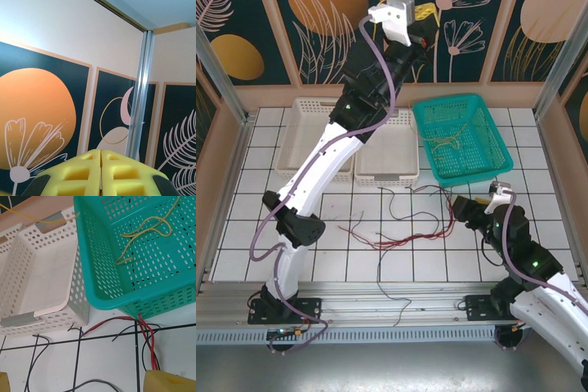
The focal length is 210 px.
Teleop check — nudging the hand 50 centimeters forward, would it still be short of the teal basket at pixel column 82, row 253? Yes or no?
no
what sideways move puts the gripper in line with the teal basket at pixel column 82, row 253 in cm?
1.4 to the right
